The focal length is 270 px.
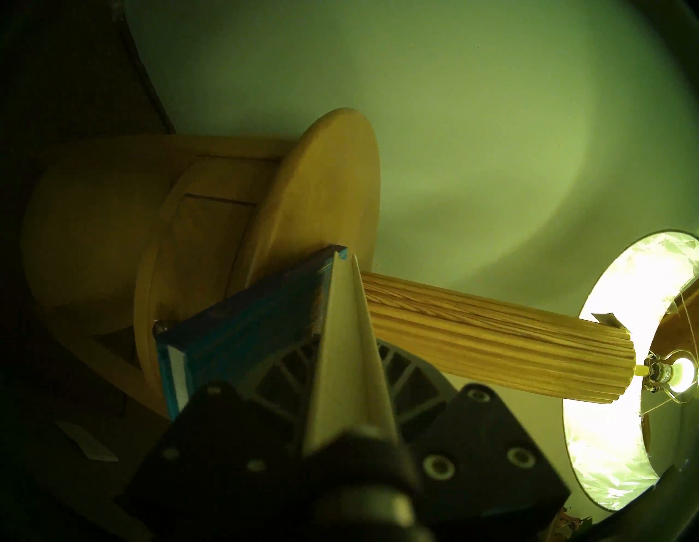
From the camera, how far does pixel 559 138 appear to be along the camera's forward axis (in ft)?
1.36

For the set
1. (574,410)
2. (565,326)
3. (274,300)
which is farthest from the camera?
(574,410)

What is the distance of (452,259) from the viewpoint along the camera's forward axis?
2.547 feet

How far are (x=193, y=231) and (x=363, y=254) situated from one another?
29.6 cm

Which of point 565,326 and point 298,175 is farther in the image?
point 565,326

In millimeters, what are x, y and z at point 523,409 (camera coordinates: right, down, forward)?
(748, 596, 1007)

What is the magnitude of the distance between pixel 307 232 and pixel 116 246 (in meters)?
0.53

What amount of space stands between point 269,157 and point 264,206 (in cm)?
8.0

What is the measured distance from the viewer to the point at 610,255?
564 mm

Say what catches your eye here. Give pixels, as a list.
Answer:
- cream book (346, 359)

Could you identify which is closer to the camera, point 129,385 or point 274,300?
point 274,300

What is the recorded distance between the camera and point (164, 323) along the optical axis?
0.599 ft

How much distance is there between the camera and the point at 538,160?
1.515 feet

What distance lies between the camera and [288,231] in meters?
0.18

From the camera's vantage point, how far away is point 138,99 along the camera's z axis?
55.3cm

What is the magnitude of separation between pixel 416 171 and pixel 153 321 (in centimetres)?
55.5

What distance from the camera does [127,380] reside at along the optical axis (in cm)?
29.5

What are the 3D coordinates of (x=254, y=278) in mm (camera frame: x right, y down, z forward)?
(-55, 5, 155)
